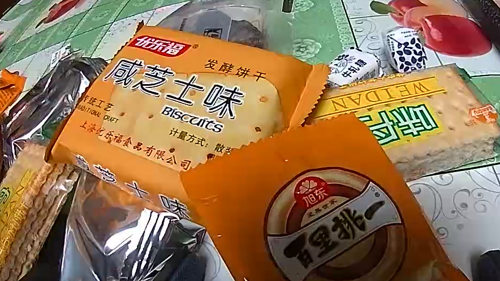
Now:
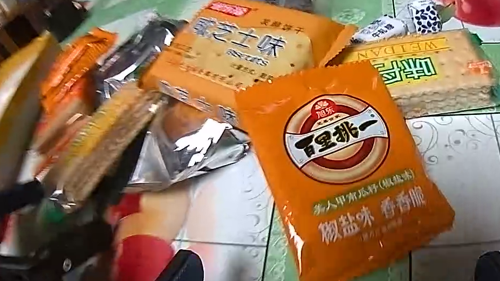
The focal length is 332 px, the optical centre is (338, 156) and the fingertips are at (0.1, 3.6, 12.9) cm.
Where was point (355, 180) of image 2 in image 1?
out of view
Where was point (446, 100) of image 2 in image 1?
[450, 157]
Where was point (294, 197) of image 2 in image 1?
out of view
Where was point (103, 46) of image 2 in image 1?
[9, 94]
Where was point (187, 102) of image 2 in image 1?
[114, 184]
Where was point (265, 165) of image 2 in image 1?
out of view
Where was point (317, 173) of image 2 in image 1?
out of view
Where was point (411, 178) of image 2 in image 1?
[439, 274]
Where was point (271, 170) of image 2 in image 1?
out of view
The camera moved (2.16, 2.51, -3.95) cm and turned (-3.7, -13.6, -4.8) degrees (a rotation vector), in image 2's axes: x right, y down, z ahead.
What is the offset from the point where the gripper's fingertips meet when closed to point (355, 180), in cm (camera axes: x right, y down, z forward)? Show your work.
In image 1: out of view, so can't triangulate
Depth by eye ≈ 12.5 cm
Right of the camera = (x - centre x) · depth / focal length = (355 - 338) · 12.5 / 332 = 0.6 cm
Down from the camera = (y - centre y) · depth / focal length = (180 - 156) · 12.5 / 332 = 0.9 cm
Offset = (right, down, depth) - fingertips = (0.6, 0.9, 12.5) - (0.1, 3.6, 12.9) = (0.5, -2.7, -0.4) cm
Is that point where the fingertips would close? no
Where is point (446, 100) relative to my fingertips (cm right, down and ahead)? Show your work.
In image 1: (450, 157)
Lens distortion: small
With the camera's turn undone = (450, 157) rotated by (3.7, 13.6, 4.8) degrees = (548, 148)
Disparity in x = 548 - 446 = 102 px
Pixels from centre = 548 - 338 = 210 px
Depth = (focal length · move right - pixels from centre · move ahead) / disparity = (332 · 2.16 - 210 · (-3.95)) / 102 = (717.12 - (-829.5)) / 102 = 1546.62 / 102 = 15.2 cm
Right of the camera ≈ 5.2 cm
Down from the camera ≈ -2.7 cm
Offset = (right, down, depth) - fingertips = (5.2, -2.7, 15.2) - (0.1, 3.6, 12.9) = (5.1, -6.3, 2.3) cm
Is that point where the fingertips would close? no
